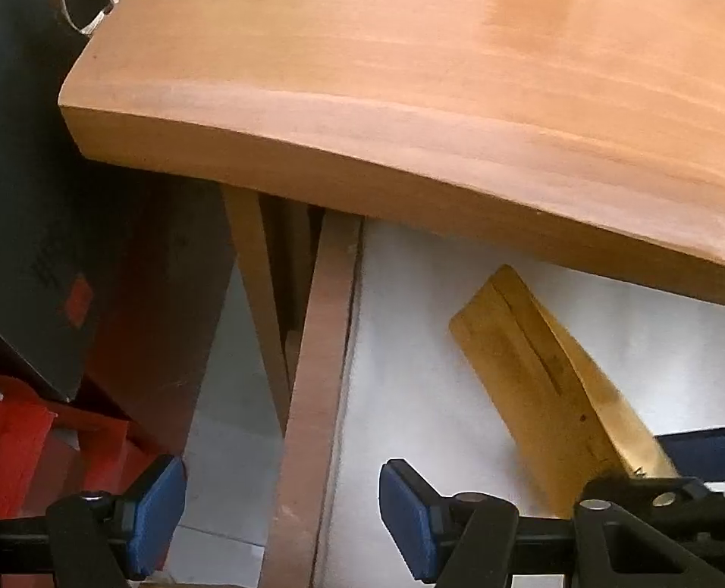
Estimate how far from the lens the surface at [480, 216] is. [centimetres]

14.4 cm

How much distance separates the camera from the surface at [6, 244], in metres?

0.182 m

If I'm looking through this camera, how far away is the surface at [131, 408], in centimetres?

39.3 cm

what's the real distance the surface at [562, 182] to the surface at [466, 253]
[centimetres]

14.4 cm

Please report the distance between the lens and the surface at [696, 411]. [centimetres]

26.5 cm

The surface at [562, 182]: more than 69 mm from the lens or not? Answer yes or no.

Yes

